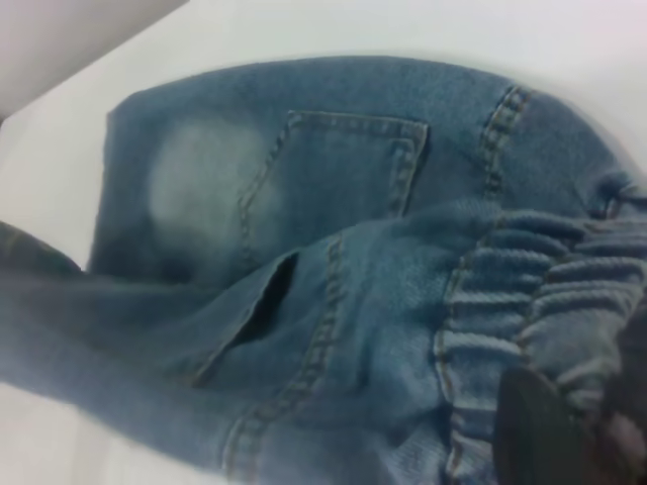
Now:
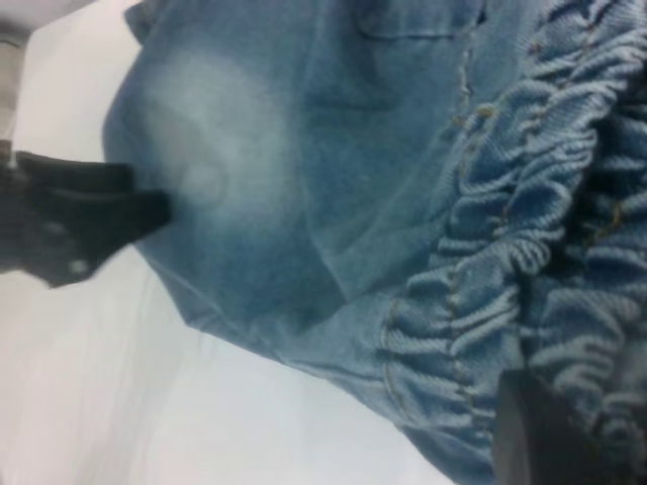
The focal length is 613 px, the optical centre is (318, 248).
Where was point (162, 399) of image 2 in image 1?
[121, 453]
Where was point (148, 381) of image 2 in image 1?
[108, 437]
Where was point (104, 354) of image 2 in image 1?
[70, 416]
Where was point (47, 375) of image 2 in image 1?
[22, 444]
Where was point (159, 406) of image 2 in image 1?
[118, 460]
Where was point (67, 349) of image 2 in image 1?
[38, 416]
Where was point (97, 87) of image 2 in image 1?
[55, 163]
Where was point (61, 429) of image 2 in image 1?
out of view
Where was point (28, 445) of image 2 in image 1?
out of view
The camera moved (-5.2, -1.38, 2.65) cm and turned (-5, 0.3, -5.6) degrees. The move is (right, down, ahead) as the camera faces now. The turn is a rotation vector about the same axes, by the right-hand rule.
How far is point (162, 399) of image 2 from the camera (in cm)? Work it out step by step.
In image 1: (121, 453)
Lens distortion: small
Without the rotation = (121, 453) rotated by (5, -0.3, 5.6) degrees = (106, 376)
Parallax in x = 106 - 162 = -56 px
Pixels from centre = 106 - 318 = -212 px
Depth = (focal length · move right - pixels from centre · move ahead) / parallax = (613 · (-5.2) - (-212) · 2.65) / (-56) = (-3187.6 - (-561.8)) / (-56) = -2625.8 / (-56) = 46.9 cm
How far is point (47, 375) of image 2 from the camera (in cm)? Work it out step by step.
In image 1: (22, 444)
Lens distortion: small
Without the rotation = (22, 444) rotated by (5, -0.3, 5.6) degrees = (10, 358)
Parallax in x = 10 - 47 = -37 px
Pixels from centre = 10 - 318 = -308 px
Depth = (focal length · move right - pixels from centre · move ahead) / parallax = (613 · (-5.2) - (-308) · 2.65) / (-37) = (-3187.6 - (-816.2)) / (-37) = -2371.4 / (-37) = 64.1 cm
